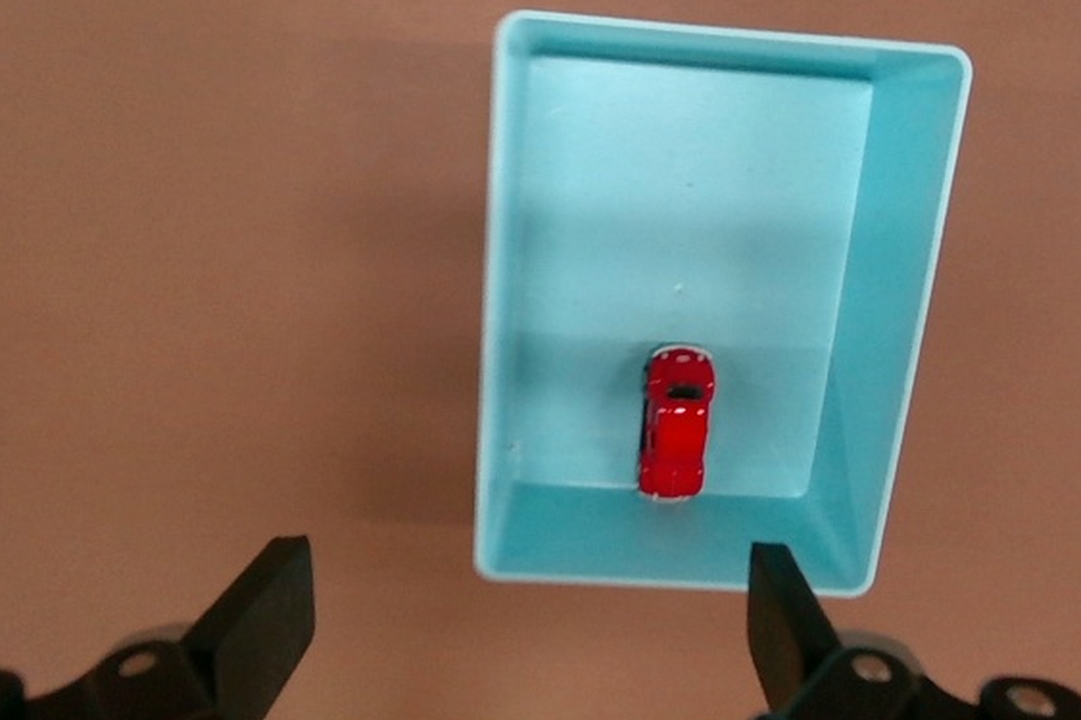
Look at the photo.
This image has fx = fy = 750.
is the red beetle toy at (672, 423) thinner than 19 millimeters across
no
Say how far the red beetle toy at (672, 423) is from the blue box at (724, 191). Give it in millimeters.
That's roughly 153 millimeters.
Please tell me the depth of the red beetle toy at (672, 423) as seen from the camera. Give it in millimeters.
Depth: 465 millimeters.
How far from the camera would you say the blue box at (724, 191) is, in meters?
Roughly 0.483 meters.
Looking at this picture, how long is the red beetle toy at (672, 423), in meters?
About 0.100 meters, I think.
